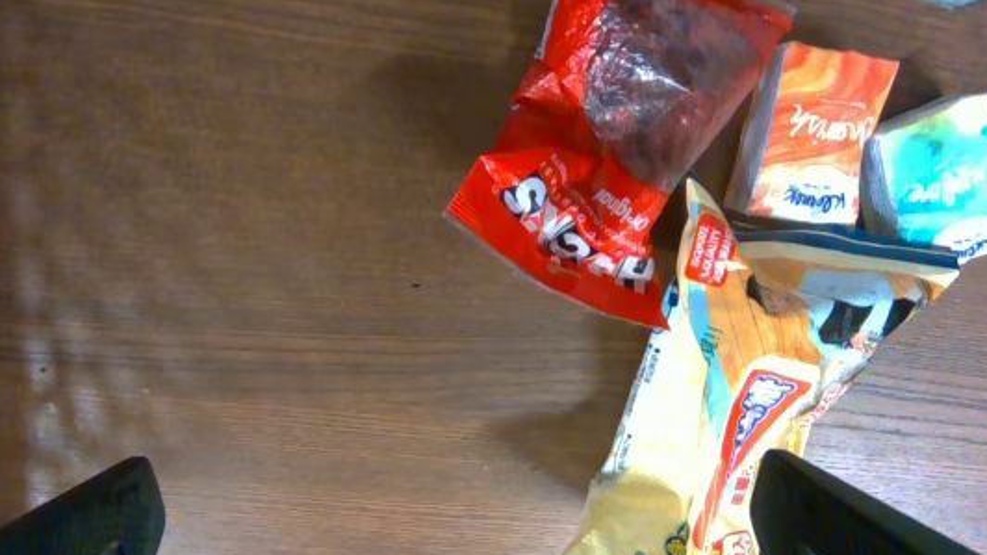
If a robot mixed up left and right and fetched what it thought was the right one of the translucent teal packet located at (935, 199) and the red snack packet located at (659, 41) in this image, which would it bring, the translucent teal packet located at (935, 199) or the red snack packet located at (659, 41)?
The red snack packet.
Which way would a fan aimed from the red snack packet located at (659, 41) at the translucent teal packet located at (935, 199) push the air, right or left as seen by the camera?
Right.
If the image were mirrored left to right before planning, on which side, right or left, would the orange packet located at (824, 86) appear?
Left.
